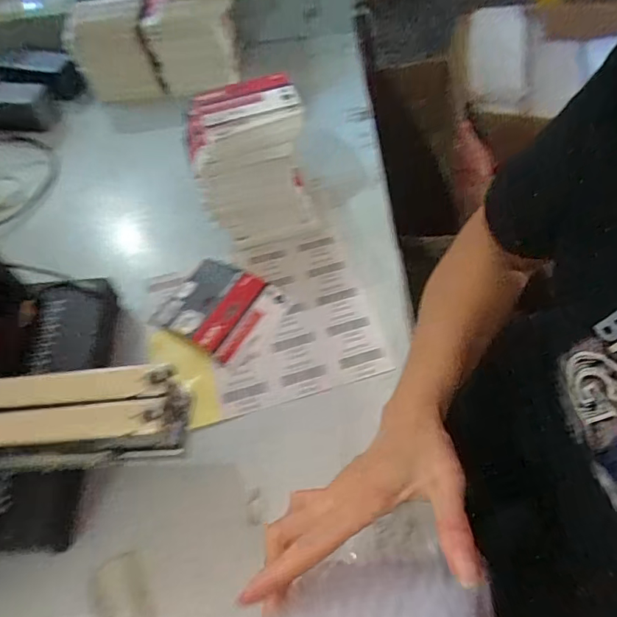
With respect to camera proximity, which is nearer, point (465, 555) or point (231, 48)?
point (465, 555)

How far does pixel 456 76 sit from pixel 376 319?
852mm

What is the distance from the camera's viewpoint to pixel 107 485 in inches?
17.05

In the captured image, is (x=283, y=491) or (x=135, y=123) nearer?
(x=283, y=491)

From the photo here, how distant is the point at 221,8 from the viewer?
68.8cm

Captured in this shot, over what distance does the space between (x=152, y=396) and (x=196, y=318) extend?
0.170 meters

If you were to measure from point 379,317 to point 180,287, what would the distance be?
0.745 feet

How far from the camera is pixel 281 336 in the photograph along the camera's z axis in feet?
1.684

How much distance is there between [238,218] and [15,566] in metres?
0.386

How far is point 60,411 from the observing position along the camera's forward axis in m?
0.367

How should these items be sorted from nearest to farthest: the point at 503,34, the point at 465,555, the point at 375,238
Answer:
the point at 465,555 → the point at 375,238 → the point at 503,34

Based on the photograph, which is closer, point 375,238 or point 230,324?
point 230,324

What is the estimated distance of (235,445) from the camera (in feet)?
1.483

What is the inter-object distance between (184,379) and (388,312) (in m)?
0.223

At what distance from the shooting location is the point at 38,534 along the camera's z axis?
0.407 meters

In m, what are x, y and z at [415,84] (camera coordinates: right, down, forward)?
(0.231, -0.483, 1.051)

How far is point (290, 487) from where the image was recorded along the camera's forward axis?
0.434 metres

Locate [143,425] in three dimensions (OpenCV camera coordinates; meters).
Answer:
(-0.118, 0.084, 0.350)

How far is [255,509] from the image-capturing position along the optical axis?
42.1cm

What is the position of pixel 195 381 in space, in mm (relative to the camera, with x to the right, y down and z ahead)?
(-114, 74, 491)

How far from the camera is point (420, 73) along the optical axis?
1038 mm

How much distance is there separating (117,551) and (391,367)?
0.294 m

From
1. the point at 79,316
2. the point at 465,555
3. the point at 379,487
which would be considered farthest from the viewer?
the point at 79,316
